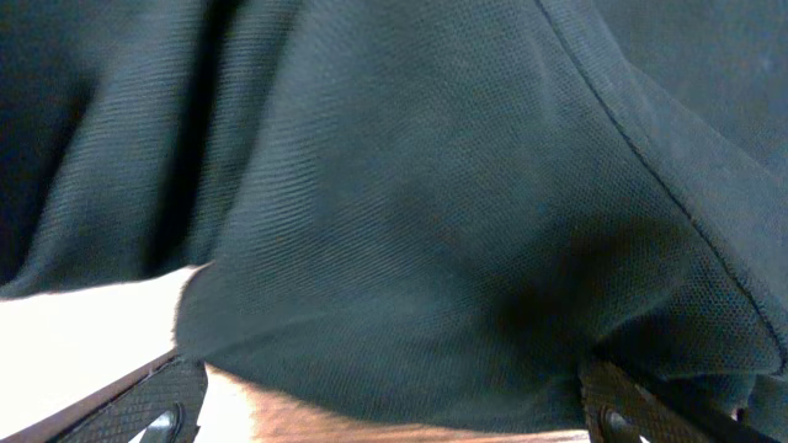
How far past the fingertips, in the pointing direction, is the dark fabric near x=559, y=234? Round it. Around 1 cm to go.
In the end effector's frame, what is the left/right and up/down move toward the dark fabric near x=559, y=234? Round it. It's 4 cm right and 3 cm up.
